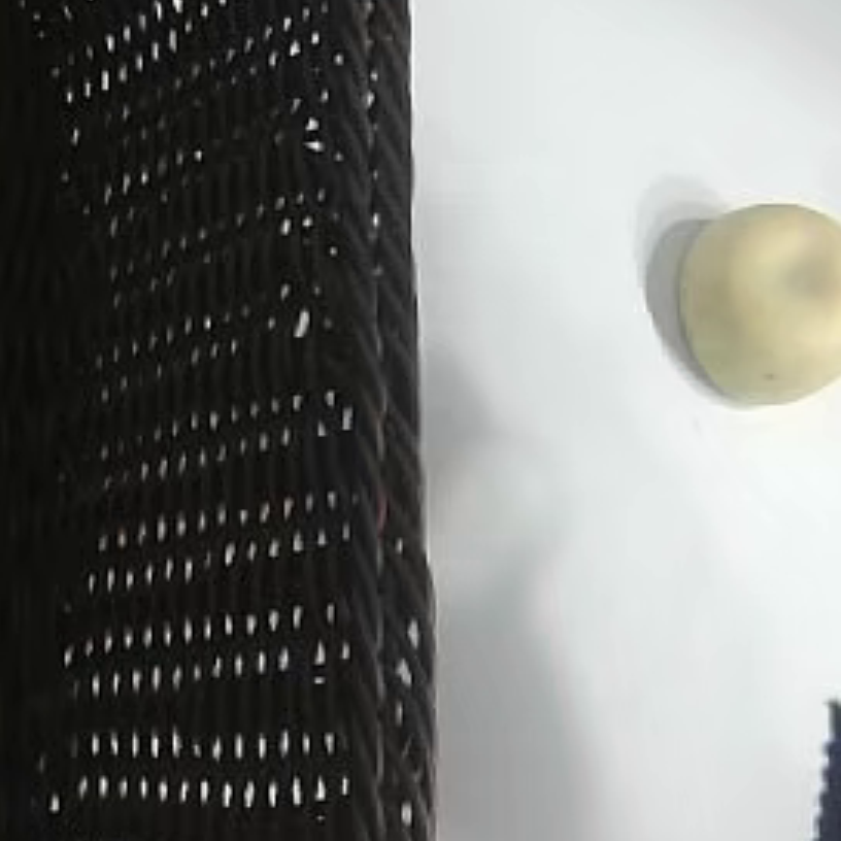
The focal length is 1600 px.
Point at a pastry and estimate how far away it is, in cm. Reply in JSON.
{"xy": [783, 301], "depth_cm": 61.2}
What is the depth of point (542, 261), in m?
0.581
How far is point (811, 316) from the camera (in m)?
0.614
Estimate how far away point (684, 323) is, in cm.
61.8
